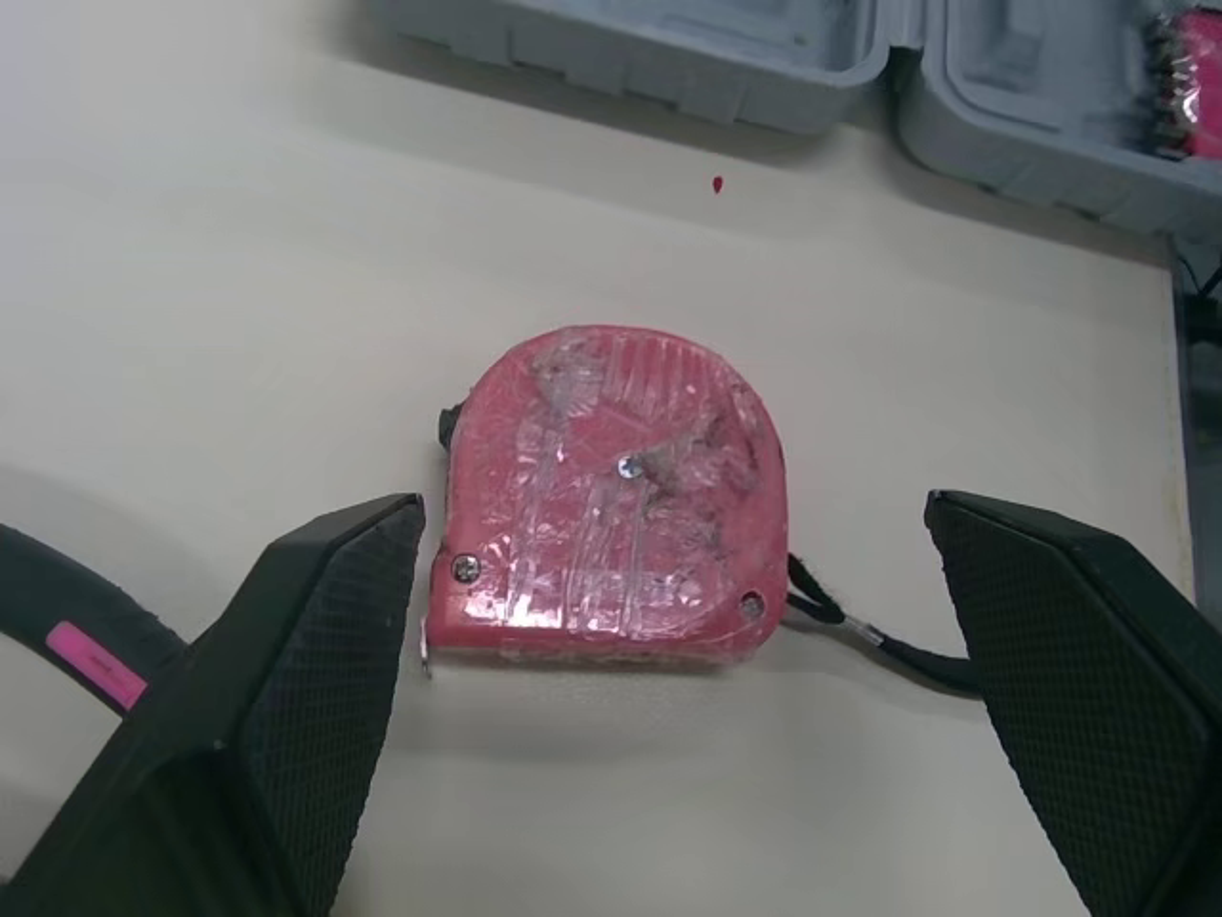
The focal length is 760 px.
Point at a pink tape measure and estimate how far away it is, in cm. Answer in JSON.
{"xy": [615, 501], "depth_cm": 11.6}
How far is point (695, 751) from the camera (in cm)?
11.9
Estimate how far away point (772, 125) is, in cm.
16.4
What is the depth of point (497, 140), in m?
0.156
